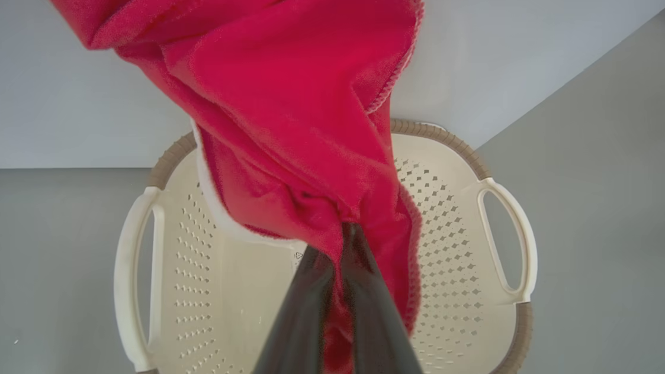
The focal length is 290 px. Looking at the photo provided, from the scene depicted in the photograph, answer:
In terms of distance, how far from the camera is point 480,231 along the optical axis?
243 mm

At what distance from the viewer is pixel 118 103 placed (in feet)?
0.74

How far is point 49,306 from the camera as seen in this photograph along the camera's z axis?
0.883 feet

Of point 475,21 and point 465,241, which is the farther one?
point 465,241

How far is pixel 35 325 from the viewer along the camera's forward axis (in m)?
0.26

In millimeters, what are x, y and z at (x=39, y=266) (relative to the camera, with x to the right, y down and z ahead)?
(-299, 81, 279)

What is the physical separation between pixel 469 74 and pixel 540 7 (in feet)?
0.22

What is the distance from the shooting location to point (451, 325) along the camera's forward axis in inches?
9.30

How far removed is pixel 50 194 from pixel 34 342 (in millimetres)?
150

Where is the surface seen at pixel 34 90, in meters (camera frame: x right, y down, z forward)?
(-0.212, -0.069, 0.200)

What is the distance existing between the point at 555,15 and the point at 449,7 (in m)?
0.08

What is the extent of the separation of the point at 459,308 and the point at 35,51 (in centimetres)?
35.5

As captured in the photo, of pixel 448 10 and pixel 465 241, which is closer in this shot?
pixel 448 10

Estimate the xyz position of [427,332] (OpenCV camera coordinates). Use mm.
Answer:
(86, 133, 249)

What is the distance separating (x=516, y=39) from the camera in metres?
0.21

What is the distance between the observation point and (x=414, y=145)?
27.6cm

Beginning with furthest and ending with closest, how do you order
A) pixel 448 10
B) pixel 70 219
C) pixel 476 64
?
1. pixel 70 219
2. pixel 476 64
3. pixel 448 10

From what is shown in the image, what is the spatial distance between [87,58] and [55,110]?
0.08m

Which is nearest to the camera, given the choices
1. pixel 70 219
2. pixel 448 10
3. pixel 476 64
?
pixel 448 10

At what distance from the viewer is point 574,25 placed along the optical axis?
0.672 feet

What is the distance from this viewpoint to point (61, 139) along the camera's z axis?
26.2 cm

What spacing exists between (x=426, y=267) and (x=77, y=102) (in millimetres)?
333

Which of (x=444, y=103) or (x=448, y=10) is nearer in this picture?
(x=448, y=10)
